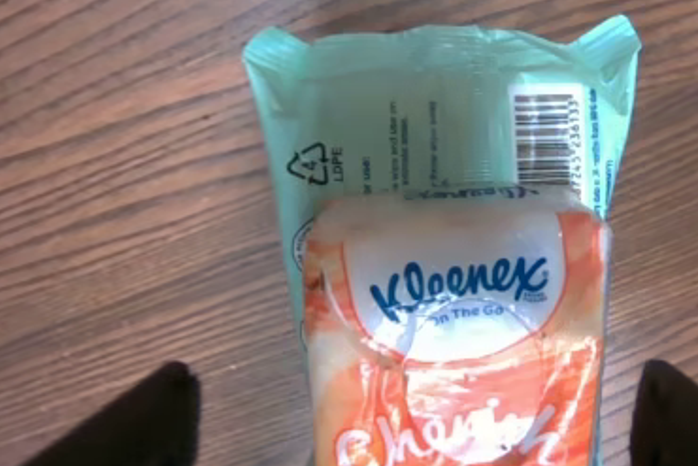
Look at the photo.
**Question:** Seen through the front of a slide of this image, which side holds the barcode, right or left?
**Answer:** Right.

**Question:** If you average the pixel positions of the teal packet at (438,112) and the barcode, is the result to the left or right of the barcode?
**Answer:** Left.

